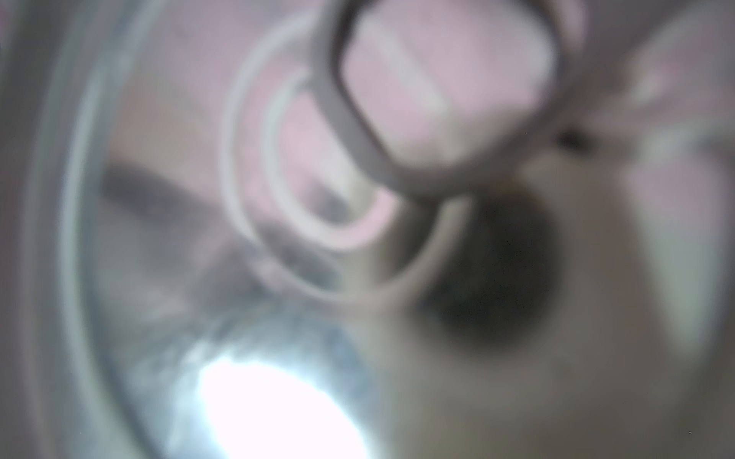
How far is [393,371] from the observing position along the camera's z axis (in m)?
0.12

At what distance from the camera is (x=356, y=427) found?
0.07m

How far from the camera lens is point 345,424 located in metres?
0.07

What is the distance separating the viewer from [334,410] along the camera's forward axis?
131 mm

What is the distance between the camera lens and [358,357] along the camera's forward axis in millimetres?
130

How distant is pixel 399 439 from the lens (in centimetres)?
6.1
